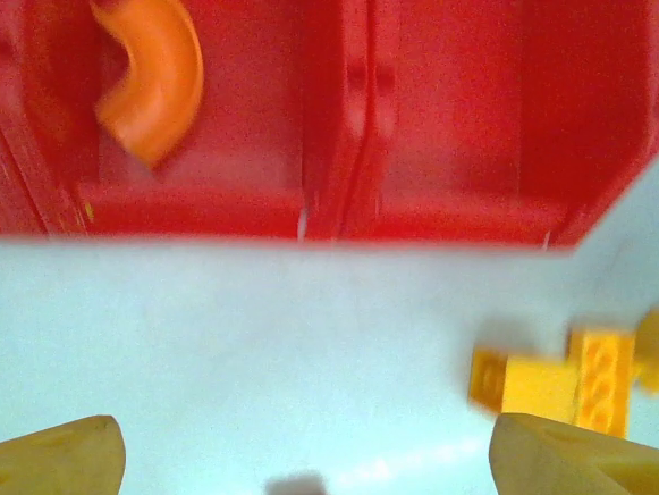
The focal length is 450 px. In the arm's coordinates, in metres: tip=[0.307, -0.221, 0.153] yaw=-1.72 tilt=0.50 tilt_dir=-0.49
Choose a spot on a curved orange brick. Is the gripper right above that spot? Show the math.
Curved orange brick: pixel (152, 74)
Going straight down, the gripper lands at: (258, 347)
Error right in the picture ≈ -0.046 m
Error up in the picture ≈ 0.123 m
Picture right, in the arm's axes = (cos(yaw), sin(yaw)) = (cos(-1.72), sin(-1.72)) = (-0.149, -0.989)
Picture up, in the arm's axes = (-sin(yaw), cos(yaw)) = (0.989, -0.149)
Move = error right × picture right + error up × picture up = -0.046 × (-0.149, -0.989) + 0.123 × (0.989, -0.149) = (0.129, 0.027) m
Target = tip + move = (0.307, -0.221) + (0.129, 0.027) = (0.436, -0.194) m
Distance to move = √(0.129² + 0.027²) = 0.132 m
Lined up (within 0.02 m)? 0.132 ≥ 0.02, so no
